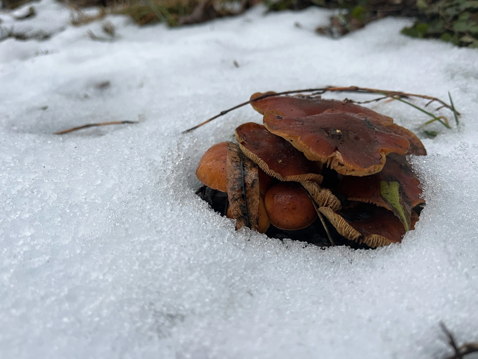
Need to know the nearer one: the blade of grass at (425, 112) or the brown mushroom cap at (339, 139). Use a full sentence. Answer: Comparing the blade of grass at (425, 112) and the brown mushroom cap at (339, 139), the smaller distance from the camera belongs to the brown mushroom cap.
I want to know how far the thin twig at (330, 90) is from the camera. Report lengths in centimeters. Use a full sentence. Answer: The depth of the thin twig at (330, 90) is 20.0 cm.
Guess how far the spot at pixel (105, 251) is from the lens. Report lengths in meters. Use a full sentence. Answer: The depth of the spot at pixel (105, 251) is 0.130 m.
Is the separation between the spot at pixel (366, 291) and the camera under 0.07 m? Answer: nope
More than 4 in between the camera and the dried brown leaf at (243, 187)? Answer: yep
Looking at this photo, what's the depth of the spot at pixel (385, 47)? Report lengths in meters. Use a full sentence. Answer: The spot at pixel (385, 47) appears at a camera distance of 0.258 m.
